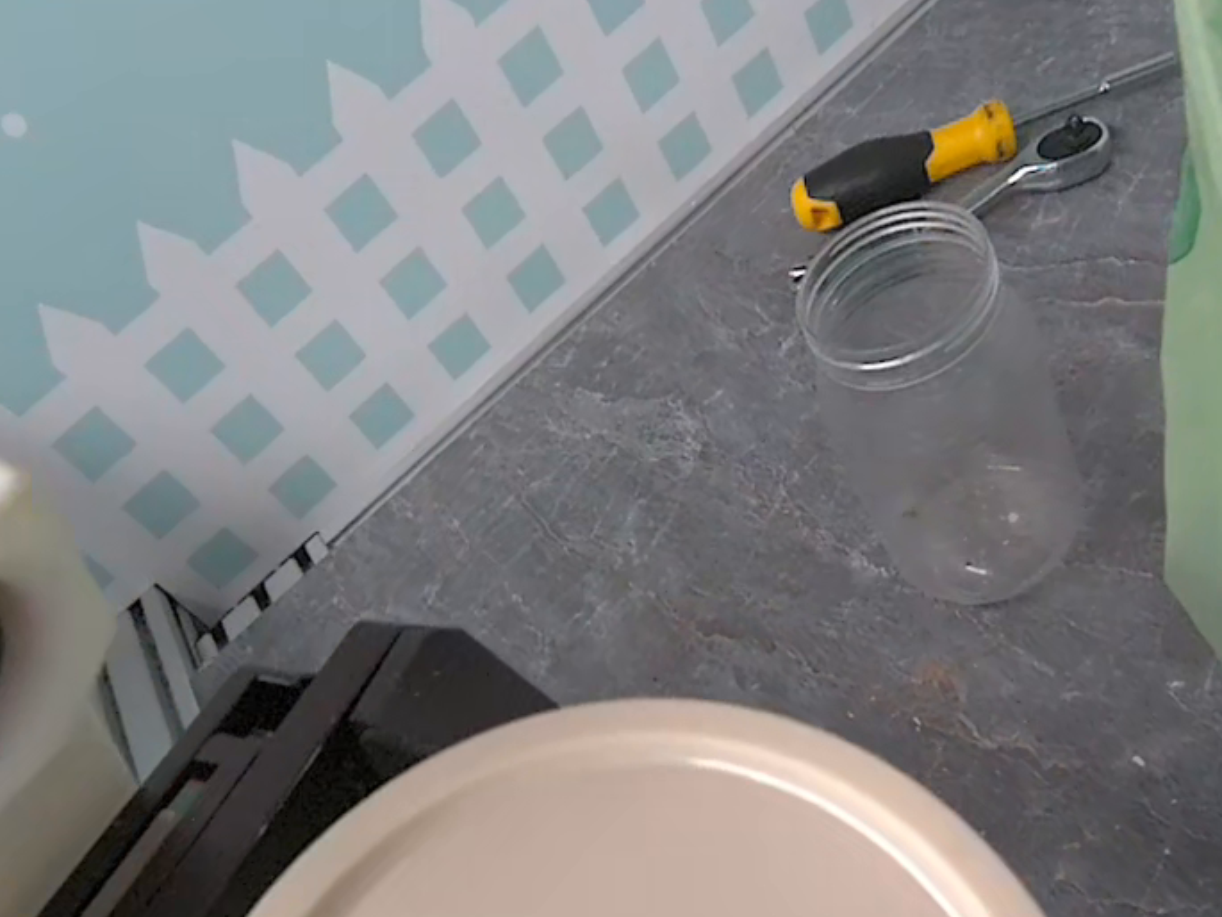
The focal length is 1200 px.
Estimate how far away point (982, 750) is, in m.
0.410
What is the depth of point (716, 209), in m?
0.657
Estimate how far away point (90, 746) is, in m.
0.150
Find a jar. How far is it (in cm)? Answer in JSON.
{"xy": [946, 434], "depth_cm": 37.4}
